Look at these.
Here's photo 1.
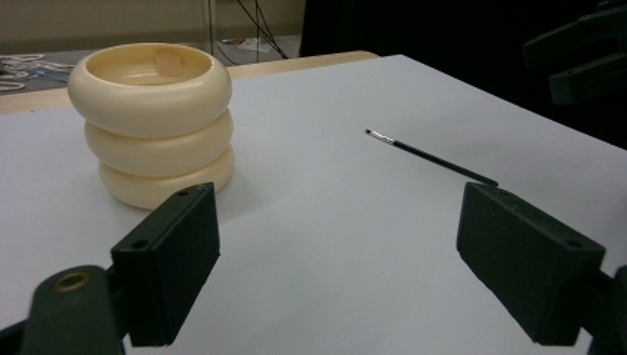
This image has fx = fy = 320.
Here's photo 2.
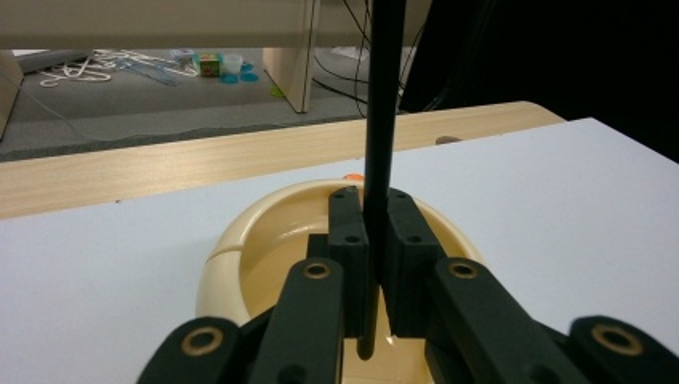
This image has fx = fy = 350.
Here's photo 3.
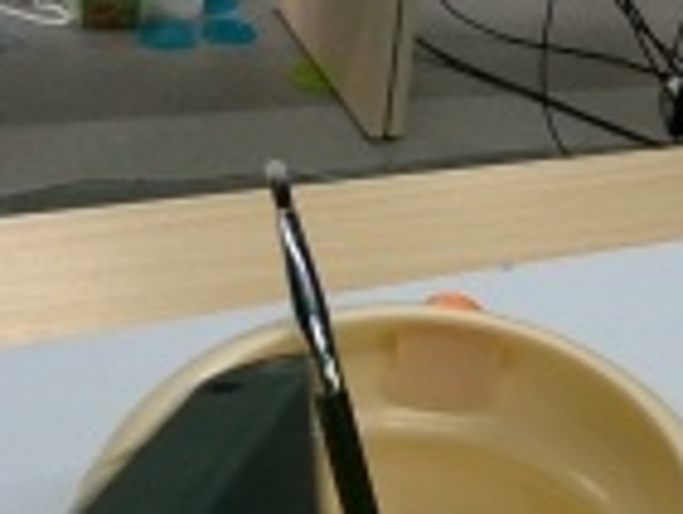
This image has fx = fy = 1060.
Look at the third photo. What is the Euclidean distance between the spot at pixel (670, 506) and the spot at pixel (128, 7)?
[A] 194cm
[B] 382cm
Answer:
A
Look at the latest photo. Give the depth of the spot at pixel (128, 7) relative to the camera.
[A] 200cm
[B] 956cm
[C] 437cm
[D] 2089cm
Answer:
A
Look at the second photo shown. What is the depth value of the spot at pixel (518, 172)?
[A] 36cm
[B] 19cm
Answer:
A
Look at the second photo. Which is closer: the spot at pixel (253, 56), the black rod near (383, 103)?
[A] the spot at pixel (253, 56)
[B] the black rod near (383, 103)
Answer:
B
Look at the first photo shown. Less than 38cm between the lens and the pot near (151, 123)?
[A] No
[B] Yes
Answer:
B
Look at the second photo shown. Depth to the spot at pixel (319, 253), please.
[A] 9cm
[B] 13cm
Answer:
A
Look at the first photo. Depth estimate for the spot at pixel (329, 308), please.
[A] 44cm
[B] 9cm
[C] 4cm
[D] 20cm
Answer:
D
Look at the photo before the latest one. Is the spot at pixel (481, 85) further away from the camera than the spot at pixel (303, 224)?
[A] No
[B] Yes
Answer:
B
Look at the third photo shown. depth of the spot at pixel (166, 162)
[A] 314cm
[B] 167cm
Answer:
B
